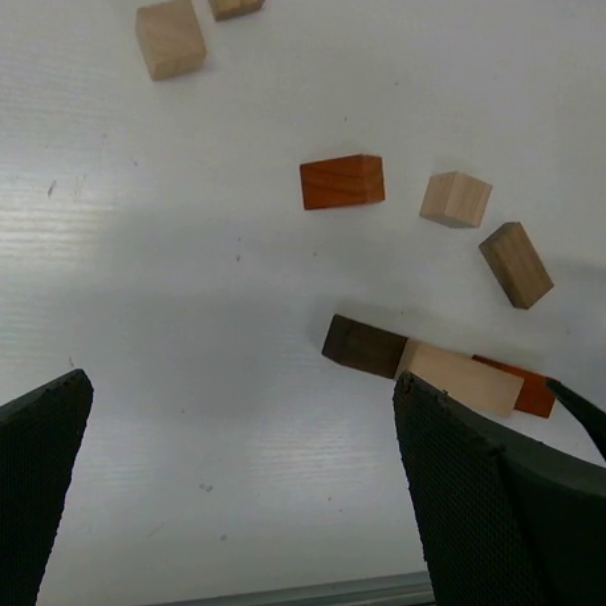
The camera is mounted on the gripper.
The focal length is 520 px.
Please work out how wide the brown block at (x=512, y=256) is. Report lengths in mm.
32 mm

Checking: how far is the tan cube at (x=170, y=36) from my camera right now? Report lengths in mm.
274 mm

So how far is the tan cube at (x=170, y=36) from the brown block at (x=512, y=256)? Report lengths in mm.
268 mm

